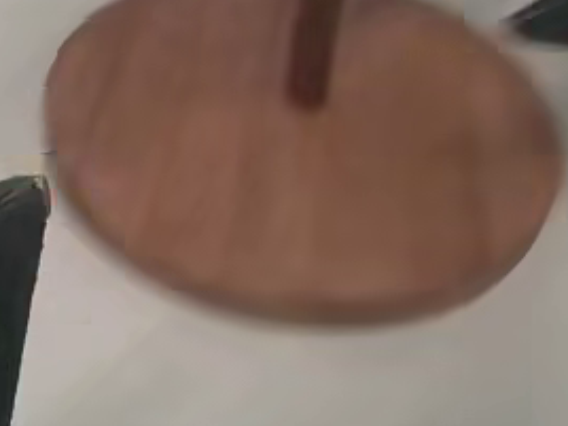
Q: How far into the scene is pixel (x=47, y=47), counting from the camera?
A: 24.9 centimetres.
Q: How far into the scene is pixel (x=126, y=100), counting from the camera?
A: 21.2 centimetres.
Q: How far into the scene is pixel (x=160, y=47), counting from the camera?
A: 23.0 centimetres.
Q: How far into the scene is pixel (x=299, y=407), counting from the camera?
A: 17.3 centimetres.
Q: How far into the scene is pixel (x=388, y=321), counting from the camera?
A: 19.1 centimetres.
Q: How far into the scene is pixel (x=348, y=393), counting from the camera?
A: 17.6 centimetres.
